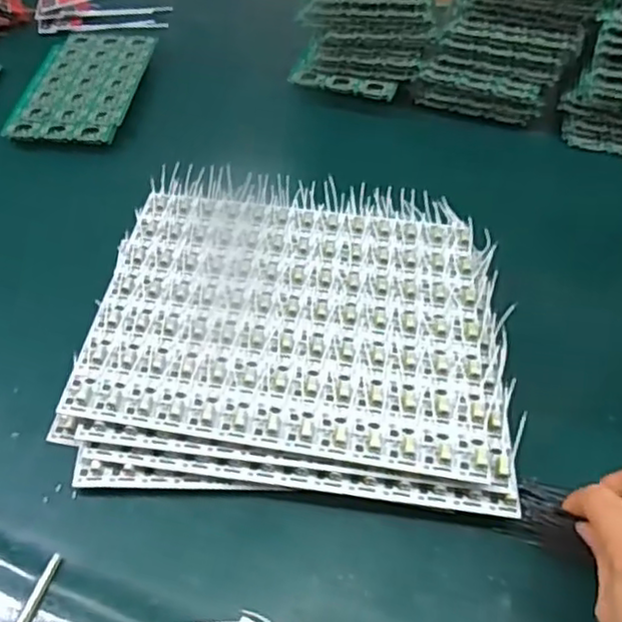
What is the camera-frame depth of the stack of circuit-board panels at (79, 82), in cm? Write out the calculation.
Edges: (2, 135), (156, 38)
True span across the view ≈ 22.4 cm
Apparent span = sqrt((156 - 2)^2 + (135 - 38)^2) = 182 px
Focal length ≈ 670 px
Distance = focal length * true span / apparent span = 670 * 22.4 / 182 = 82.5 cm
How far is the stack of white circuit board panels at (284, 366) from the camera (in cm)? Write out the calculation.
Edges: (48, 432), (520, 432)
True span across the view ≈ 38.0 cm
Apparent span = 520 - 48 = 472 px
Distance = focal length * true span / apparent span = 670 * 38.0 / 472 = 53.9 cm
